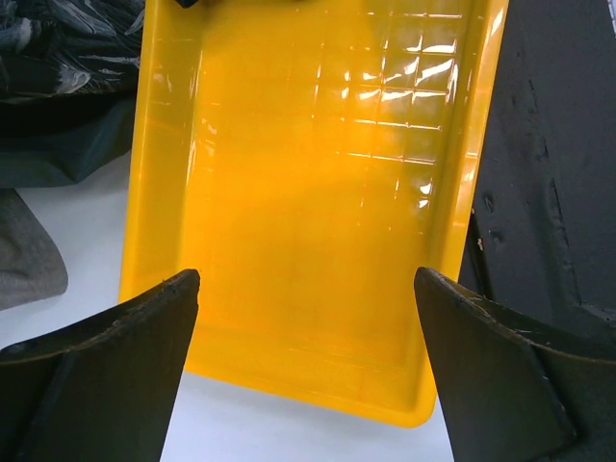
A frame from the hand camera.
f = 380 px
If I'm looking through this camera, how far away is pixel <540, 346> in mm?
74 millimetres

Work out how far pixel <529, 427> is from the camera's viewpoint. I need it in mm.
73 millimetres

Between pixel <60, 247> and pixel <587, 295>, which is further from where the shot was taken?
Pixel <60, 247>

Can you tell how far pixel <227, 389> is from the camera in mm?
352 millimetres

